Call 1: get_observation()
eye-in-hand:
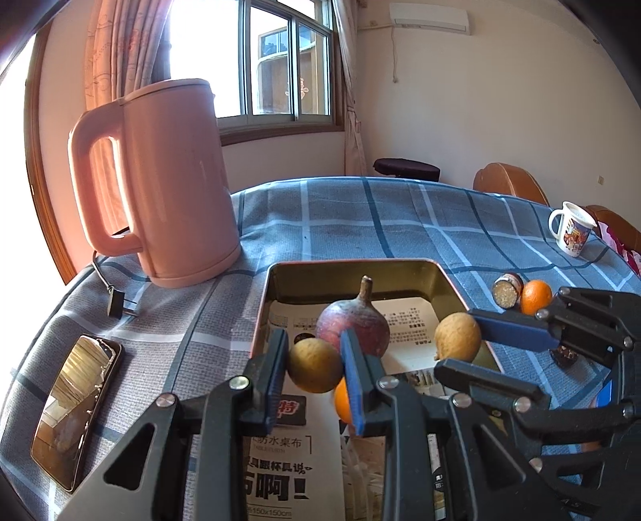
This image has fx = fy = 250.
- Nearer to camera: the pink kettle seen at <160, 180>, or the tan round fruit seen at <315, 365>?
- the tan round fruit
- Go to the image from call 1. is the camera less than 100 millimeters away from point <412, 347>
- no
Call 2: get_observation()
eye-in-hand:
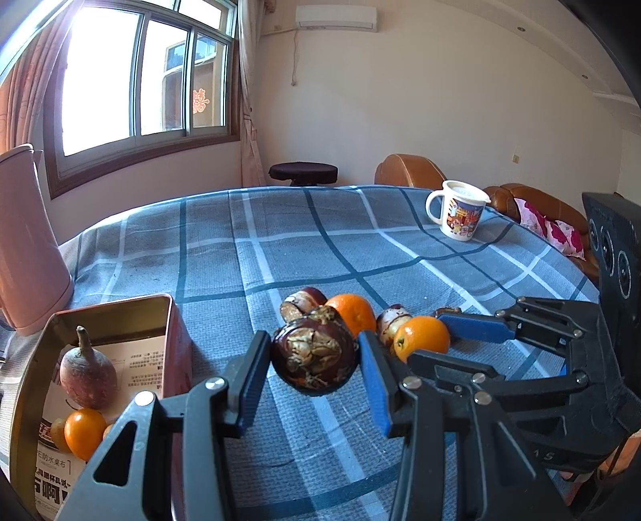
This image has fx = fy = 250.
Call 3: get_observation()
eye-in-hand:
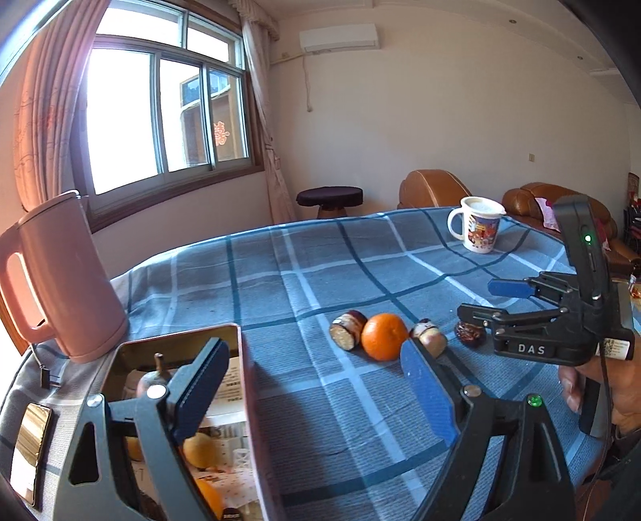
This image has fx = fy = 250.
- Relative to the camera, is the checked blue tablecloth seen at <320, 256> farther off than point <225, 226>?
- no
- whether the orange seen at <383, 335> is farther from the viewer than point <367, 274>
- no
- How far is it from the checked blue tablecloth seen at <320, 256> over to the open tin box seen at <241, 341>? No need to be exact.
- 239 millimeters
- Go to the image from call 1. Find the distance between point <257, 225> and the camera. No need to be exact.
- 353 millimeters
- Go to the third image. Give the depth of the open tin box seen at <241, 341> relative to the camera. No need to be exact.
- 203 millimeters
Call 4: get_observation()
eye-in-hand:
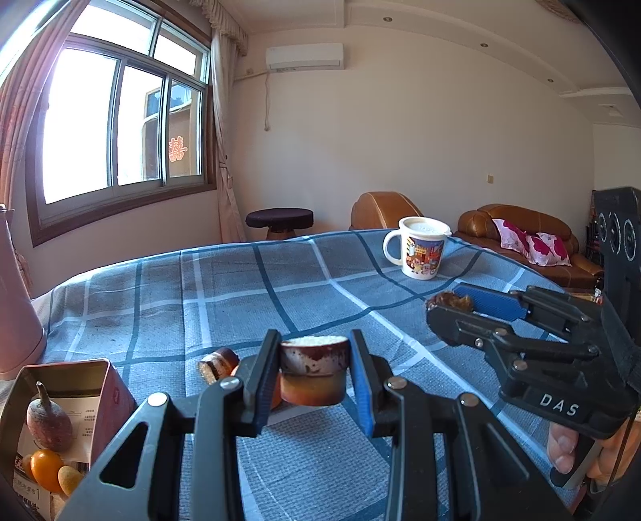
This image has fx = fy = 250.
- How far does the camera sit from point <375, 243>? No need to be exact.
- 482 millimeters
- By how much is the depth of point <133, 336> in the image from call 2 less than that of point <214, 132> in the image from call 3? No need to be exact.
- 1432 millimeters
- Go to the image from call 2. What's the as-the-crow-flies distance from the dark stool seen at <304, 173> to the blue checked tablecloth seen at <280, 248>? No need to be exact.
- 1752 millimeters
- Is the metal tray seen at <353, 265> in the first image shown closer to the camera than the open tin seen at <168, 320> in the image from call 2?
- no
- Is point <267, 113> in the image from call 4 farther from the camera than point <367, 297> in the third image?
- yes
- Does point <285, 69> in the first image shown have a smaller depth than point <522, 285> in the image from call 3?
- no
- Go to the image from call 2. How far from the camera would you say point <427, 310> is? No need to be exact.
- 243 millimeters
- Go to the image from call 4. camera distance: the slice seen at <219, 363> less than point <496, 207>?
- yes
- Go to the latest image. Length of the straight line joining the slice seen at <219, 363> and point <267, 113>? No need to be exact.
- 2622 millimeters
